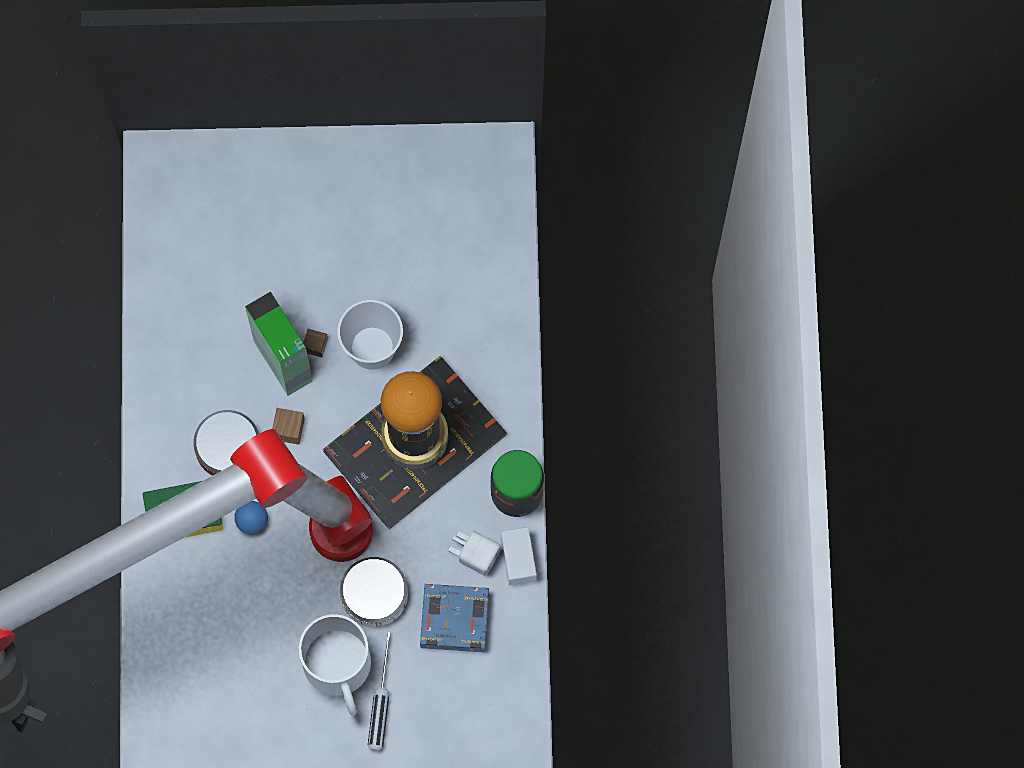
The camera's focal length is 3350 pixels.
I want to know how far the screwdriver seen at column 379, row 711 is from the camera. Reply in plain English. 4.20 m, roughly.
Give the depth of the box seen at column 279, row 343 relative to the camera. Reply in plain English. Roughly 4.17 m.
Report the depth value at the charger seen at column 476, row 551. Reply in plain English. Somewhere near 4.23 m.
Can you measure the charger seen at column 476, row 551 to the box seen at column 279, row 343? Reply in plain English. Straight line: 0.36 m.
